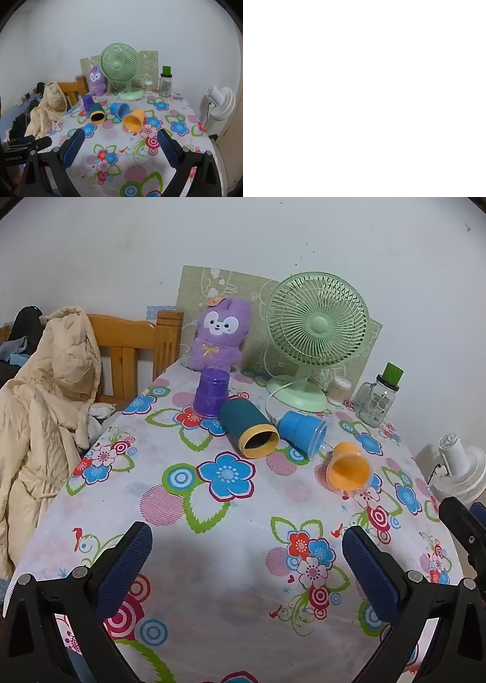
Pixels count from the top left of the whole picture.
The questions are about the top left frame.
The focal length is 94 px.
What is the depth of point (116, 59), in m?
0.417
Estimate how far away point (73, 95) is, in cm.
79.6
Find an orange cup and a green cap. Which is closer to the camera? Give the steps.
Orange cup: pixel (134, 120), depth: about 35.8 cm
Green cap: pixel (166, 70), depth: about 46.4 cm
Depths: 35.8 < 46.4
Closer to the camera: orange cup
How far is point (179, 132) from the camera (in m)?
0.285
